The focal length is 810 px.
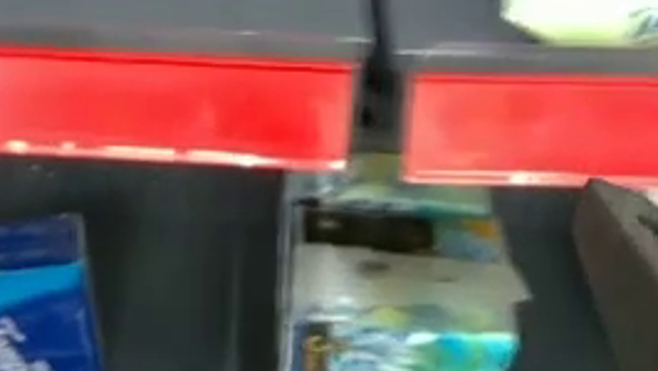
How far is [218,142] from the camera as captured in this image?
0.29 metres

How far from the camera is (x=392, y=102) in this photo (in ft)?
0.99

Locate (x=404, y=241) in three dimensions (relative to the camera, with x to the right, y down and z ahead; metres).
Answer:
(0.044, 0.035, 0.512)

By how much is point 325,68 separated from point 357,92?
1.5 cm

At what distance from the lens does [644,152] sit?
0.31 metres

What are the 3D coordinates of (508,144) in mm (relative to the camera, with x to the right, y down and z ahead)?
(61, -13, 301)

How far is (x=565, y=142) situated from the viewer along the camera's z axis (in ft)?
0.99

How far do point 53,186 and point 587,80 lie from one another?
22.09 inches

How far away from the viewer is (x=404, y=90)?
29.3cm

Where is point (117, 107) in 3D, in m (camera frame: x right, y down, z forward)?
(-0.075, -0.027, 0.285)

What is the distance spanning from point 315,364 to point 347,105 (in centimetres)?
24.9

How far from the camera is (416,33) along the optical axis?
0.972 ft

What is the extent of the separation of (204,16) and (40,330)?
36.0cm

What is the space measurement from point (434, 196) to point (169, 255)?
28.7 cm

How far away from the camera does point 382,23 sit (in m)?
0.31

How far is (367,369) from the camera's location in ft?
1.64

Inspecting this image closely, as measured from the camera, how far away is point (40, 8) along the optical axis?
0.29 metres

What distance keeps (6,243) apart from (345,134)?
34.0cm
